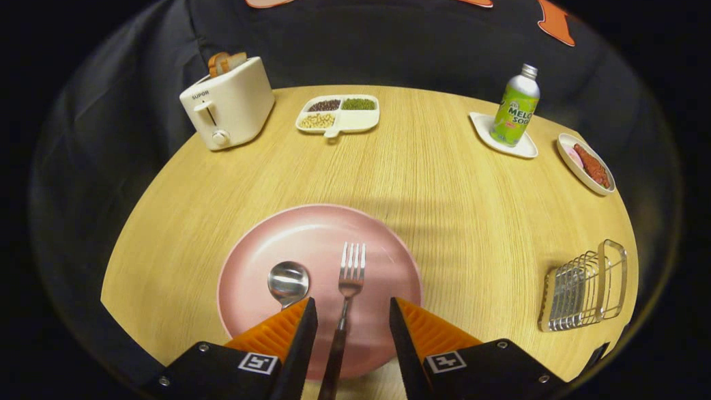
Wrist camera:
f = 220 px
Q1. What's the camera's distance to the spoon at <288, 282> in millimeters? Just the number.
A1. 206

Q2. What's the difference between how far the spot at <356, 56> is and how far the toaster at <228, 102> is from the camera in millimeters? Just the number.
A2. 273

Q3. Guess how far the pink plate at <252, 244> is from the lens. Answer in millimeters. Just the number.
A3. 228

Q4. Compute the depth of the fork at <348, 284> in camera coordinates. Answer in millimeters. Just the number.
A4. 210

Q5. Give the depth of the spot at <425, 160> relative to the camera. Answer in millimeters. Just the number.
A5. 348

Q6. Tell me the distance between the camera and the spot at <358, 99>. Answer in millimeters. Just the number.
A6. 480

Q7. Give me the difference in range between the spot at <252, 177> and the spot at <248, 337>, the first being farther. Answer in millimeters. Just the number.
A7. 254

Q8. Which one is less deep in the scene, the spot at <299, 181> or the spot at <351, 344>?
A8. spot at <351, 344>

